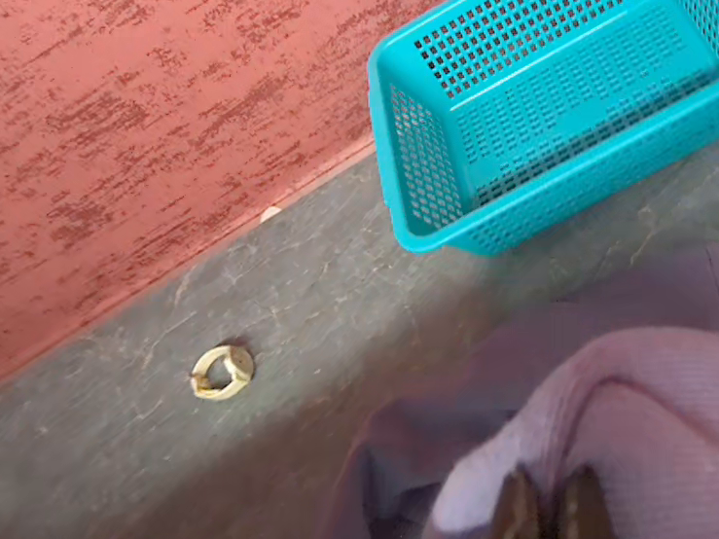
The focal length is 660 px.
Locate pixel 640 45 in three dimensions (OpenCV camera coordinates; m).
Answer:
(0.286, -0.213, 0.611)

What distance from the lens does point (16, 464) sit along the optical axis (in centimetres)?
88.5

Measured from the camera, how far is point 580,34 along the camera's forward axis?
25.80 inches

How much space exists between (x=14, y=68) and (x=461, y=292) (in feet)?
1.450

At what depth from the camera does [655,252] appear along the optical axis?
20.73 inches

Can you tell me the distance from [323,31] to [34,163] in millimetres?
308

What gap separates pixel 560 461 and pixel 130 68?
26.65 inches

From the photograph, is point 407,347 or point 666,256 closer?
point 666,256

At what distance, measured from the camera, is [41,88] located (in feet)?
2.257

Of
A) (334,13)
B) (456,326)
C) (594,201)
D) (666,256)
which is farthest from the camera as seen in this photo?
(334,13)

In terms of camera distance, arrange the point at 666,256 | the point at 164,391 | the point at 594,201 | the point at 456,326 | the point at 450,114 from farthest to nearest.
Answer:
the point at 164,391 → the point at 450,114 → the point at 456,326 → the point at 594,201 → the point at 666,256

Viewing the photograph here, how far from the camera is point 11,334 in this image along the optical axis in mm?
950

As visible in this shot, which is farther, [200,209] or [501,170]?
[200,209]

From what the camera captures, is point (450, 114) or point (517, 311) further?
point (450, 114)

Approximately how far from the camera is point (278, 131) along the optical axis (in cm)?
77.5

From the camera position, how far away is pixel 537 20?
650 millimetres

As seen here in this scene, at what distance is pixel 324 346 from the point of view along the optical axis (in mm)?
699

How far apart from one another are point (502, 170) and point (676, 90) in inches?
7.46

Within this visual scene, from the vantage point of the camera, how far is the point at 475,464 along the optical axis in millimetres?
101

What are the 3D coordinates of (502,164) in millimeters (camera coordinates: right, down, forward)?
(145, -98, 655)

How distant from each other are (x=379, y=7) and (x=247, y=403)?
1.280 ft

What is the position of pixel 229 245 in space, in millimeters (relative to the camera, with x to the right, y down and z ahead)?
(-141, -33, 849)

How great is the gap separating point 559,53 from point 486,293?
264mm
